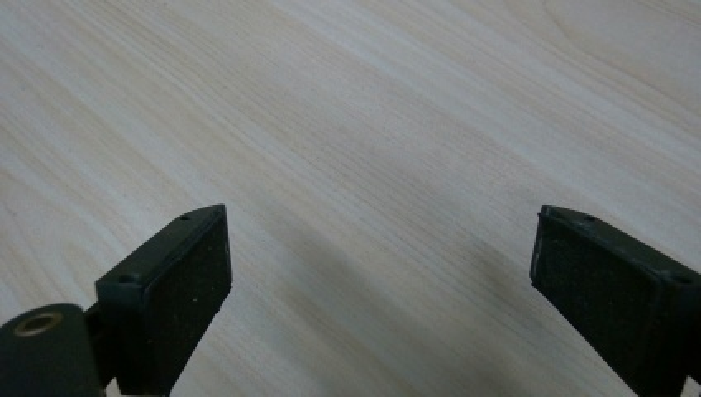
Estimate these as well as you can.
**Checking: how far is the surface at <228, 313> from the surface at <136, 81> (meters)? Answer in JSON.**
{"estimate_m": 0.104}

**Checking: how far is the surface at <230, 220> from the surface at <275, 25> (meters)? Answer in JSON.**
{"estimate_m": 0.083}

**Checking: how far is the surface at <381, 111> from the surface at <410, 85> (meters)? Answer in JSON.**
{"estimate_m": 0.015}

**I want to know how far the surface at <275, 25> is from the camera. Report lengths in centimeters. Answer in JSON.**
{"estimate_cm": 14.8}

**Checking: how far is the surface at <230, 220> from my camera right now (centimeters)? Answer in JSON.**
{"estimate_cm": 12.9}

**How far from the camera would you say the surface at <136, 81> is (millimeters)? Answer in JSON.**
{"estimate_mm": 149}

